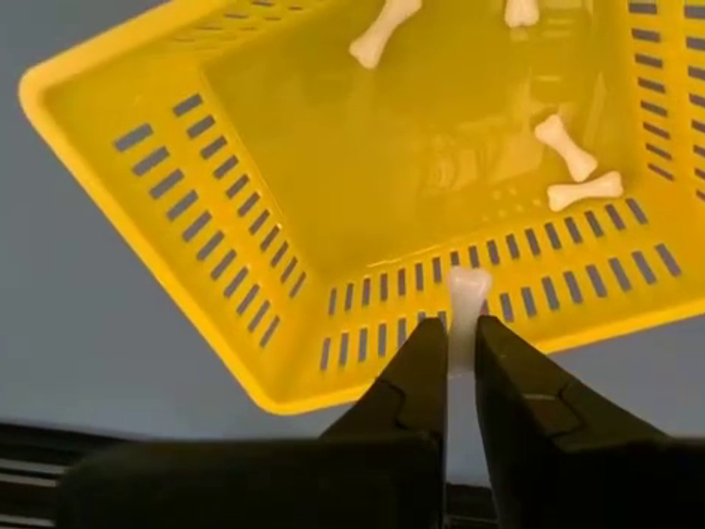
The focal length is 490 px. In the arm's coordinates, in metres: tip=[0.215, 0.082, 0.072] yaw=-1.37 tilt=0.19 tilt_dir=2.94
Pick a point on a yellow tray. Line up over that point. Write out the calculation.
Yellow tray: pixel (429, 165)
Going straight down, the gripper lands at: (461, 211)
Gap right in the image ≈ -0.012 m
Gap up in the image ≈ 0.017 m
Image right, in the arm's axes = (cos(yaw), sin(yaw)) = (cos(-1.37), sin(-1.37)) = (0.199, -0.980)
Image up, in the arm's axes = (-sin(yaw), cos(yaw)) = (0.980, 0.199)
Move = gap right × image right + gap up × image up = -0.012 × (0.199, -0.980) + 0.017 × (0.980, 0.199) = (0.014, 0.015) m
Goal = tip + move = (0.215, 0.082) + (0.014, 0.015) = (0.229, 0.097) m
Length of the move = √(0.014² + 0.015²) = 0.021 m
Lined up before moving (within 0.02 m)? 0.021 ≥ 0.02, so no
